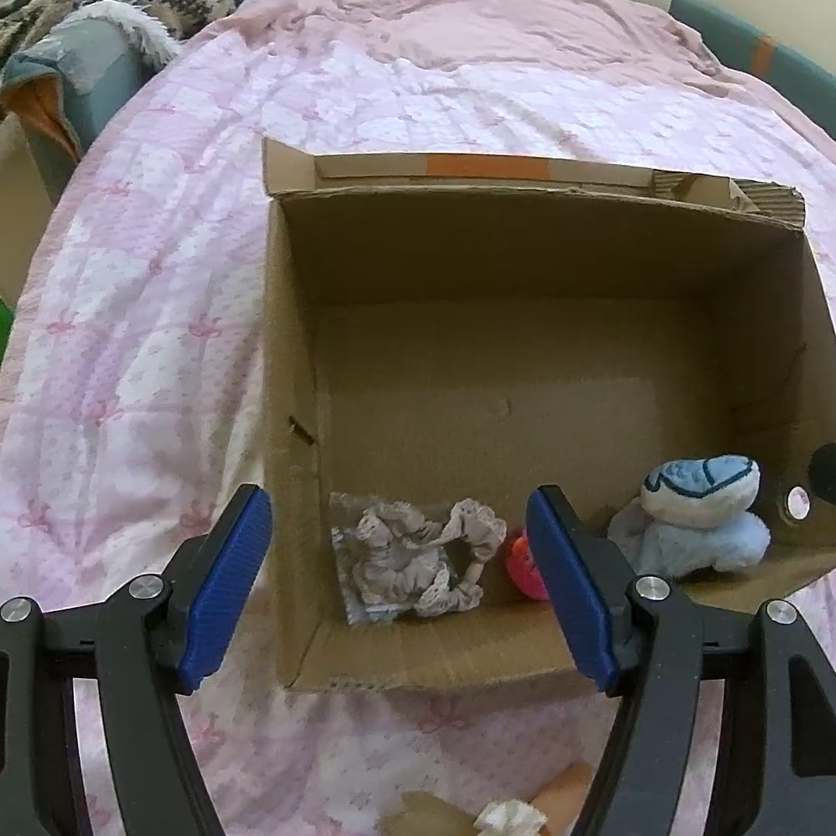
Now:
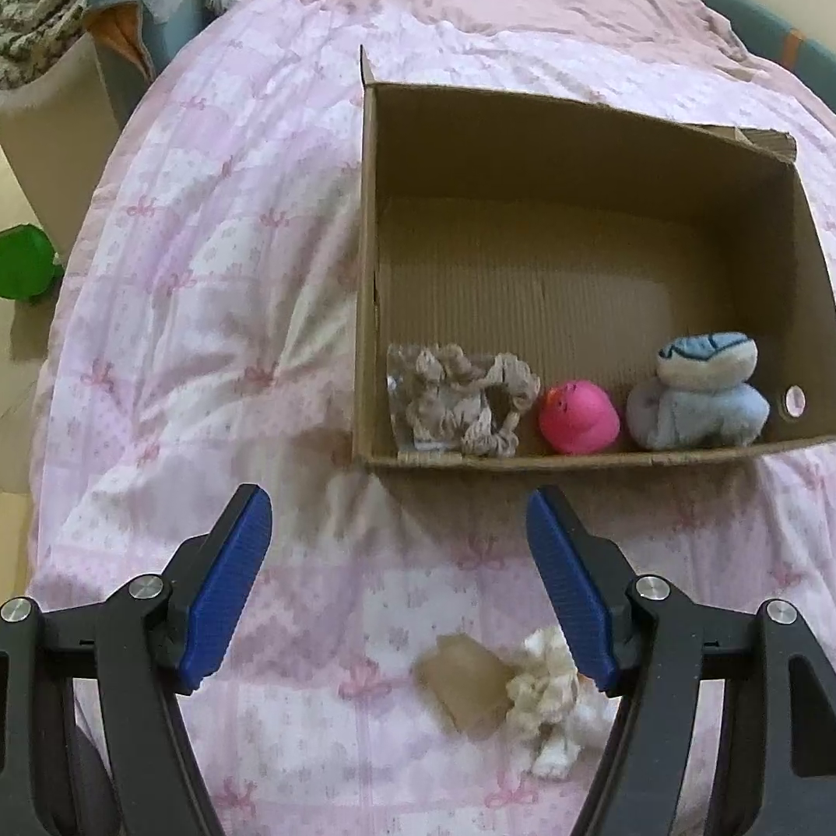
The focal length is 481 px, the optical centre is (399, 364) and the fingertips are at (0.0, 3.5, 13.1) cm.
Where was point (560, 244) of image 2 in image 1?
[527, 346]
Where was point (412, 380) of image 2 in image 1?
[355, 543]
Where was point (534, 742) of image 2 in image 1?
out of view
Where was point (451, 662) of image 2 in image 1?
[416, 820]
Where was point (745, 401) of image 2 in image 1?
[743, 539]
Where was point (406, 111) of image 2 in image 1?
[320, 222]
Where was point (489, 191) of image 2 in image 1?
[439, 292]
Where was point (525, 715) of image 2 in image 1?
out of view
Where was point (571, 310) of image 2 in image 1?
[541, 429]
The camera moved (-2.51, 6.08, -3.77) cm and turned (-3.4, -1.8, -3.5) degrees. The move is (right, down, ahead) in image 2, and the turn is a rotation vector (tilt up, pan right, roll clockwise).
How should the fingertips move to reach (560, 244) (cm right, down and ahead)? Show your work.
In image 1: (527, 346)
Lens distortion: too large to triangulate
Depth by eye ≈ 30.8 cm
Right of the camera ≈ 11.0 cm
Down from the camera ≈ -8.2 cm
Offset = (right, down, depth) − fingertips = (11.0, -8.2, 30.8) − (0.0, 3.5, 13.1) = (11.0, -11.7, 17.7) cm
Between the fingers? no
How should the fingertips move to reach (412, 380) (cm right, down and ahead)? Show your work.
In image 1: (355, 543)
Lens distortion: small
Without the rotation = (355, 543) rotated by (3.4, 1.8, 3.5) degrees = (361, 508)
Parallax in y = 508 − 380 = 128 px
Pixels from centre = 508 − 364 = 144 px
Depth = (focal length × move down − pixels from centre × move ahead) ÷ parallax = (481 × 6.08 − 144 × (-3.77)) ÷ 128 = (2924.48 − (-542.88)) ÷ 128 = 3467.36 ÷ 128 = 27.1 cm
Right of the camera = (x − centre x) × depth ÷ focal length = (412 − 399) × 27.1 ÷ 481 = 0.7 cm
Down from the camera = (y − centre y) × depth ÷ focal length = (380 − 364) × 27.1 ÷ 481 = 0.9 cm
Offset = (right, down, depth) − fingertips = (0.7, 0.9, 27.1) − (0.0, 3.5, 13.1) = (0.7, -2.6, 14.0) cm
Between the fingers? no
